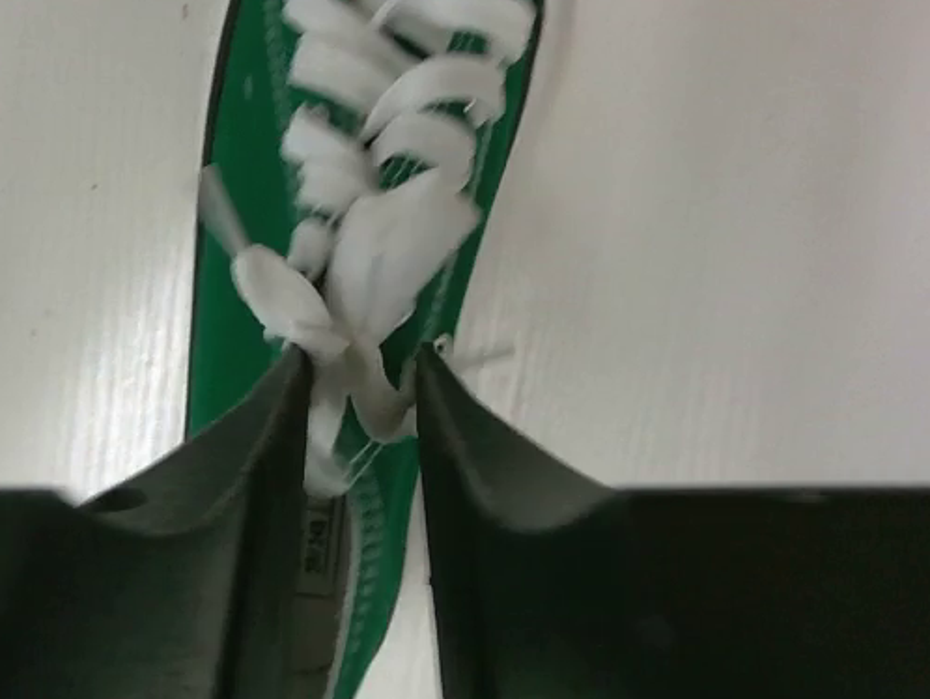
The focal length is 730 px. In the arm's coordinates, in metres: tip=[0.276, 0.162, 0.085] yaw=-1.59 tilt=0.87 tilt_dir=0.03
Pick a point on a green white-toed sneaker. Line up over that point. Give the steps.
Green white-toed sneaker: at (378, 49)
Going straight down, the gripper lands at: (358, 359)
Error right in the picture ≈ 0.004 m
Error up in the picture ≈ 0.069 m
Picture right, in the arm's axes = (cos(yaw), sin(yaw)) = (cos(-1.59), sin(-1.59)) = (-0.019, -1.000)
Picture up, in the arm's axes = (-sin(yaw), cos(yaw)) = (1.000, -0.019)
Move = error right × picture right + error up × picture up = 0.004 × (-0.019, -1.000) + 0.069 × (1.000, -0.019) = (0.069, -0.005) m
New position = tip + move = (0.276, 0.162) + (0.069, -0.005) = (0.345, 0.157) m
Length of the move = √(0.069² + (-0.005)²) = 0.069 m
Already lined up (within 0.02 m)? 0.069 ≥ 0.02, so no
